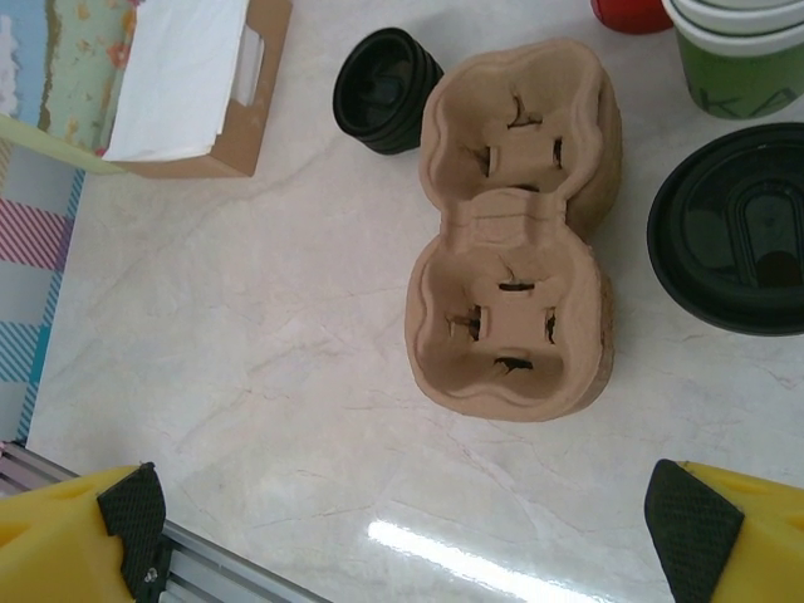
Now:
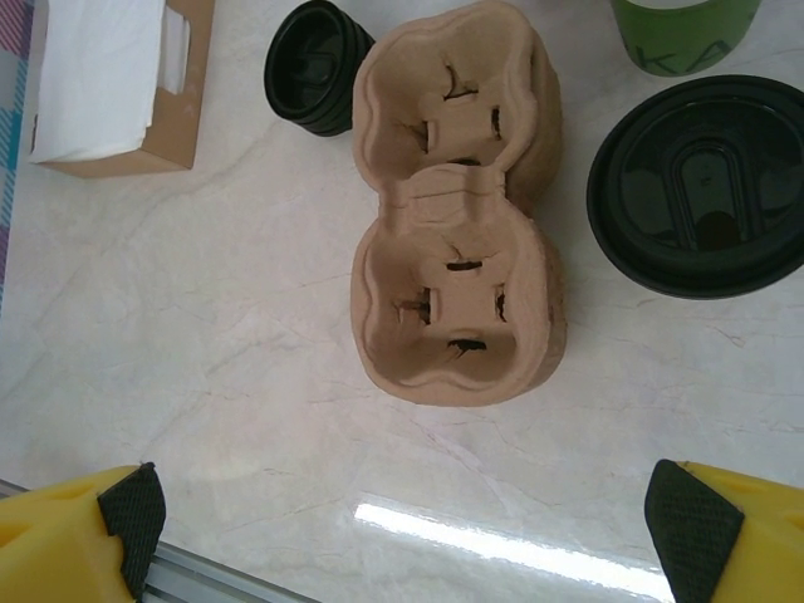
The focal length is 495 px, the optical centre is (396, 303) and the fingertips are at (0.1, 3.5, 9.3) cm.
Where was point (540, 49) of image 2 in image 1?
[608, 86]
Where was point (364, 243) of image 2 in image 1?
[424, 257]
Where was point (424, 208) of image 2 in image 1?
[484, 228]
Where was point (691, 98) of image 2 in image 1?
[762, 141]
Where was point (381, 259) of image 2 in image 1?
[438, 273]
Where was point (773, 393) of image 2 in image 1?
out of view
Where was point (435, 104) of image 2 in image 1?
[499, 132]
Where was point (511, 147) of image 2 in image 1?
[575, 177]
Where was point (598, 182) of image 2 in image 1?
[660, 215]
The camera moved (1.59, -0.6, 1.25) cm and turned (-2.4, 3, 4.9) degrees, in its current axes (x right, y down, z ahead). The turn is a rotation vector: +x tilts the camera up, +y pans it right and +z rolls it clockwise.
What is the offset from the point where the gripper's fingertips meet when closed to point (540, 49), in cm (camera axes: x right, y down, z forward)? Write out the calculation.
Same point in image 1: (608, 86)
Lens distortion: small
Corrected for the turn = (608, 86) rotated by (2.4, -3, -4.9) degrees = (562, 49)
Shift in x = 562 − 540 = 22 px
Pixels from centre = 562 − 396 = 166 px
Depth = (focal length × move right − pixels from centre × move ahead) / shift = (495 × 1.59 − 166 × 1.25) / 22 = (787.05 − 207.5) / 22 = 579.55 / 22 = 26.3 cm
Right of the camera ≈ 7.8 cm
Down from the camera ≈ -13.6 cm
Offset = (right, down, depth) − fingertips = (7.8, -13.6, 26.3) − (0.1, 3.5, 9.3) = (7.7, -17.1, 17.0) cm
If I closed now, would that point be between the fingertips? no
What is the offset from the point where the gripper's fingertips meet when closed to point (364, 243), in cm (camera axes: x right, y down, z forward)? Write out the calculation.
Same point in image 1: (424, 257)
Lens distortion: small
Corrected for the turn = (424, 257) rotated by (2.4, -3, -4.9) degrees = (393, 235)
Shift in x = 393 − 364 = 29 px
Pixels from centre = 393 − 396 = -3 px
Depth = (focal length × move right − pixels from centre × move ahead) / shift = (495 × 1.59 − (-3) × 1.25) / 29 = (787.05 − (-3.75)) / 29 = 790.8 / 29 = 27.3 cm
Right of the camera = (x − centre x) × depth / focal length = (364 − 396) × 27.3 / 495 = -1.8 cm
Down from the camera = (y − centre y) × depth / focal length = (243 − 303) × 27.3 / 495 = -3.3 cm
Offset = (right, down, depth) − fingertips = (-1.8, -3.3, 27.3) − (0.1, 3.5, 9.3) = (-1.9, -6.8, 18.0) cm
If I closed now, would that point be between the fingertips? no
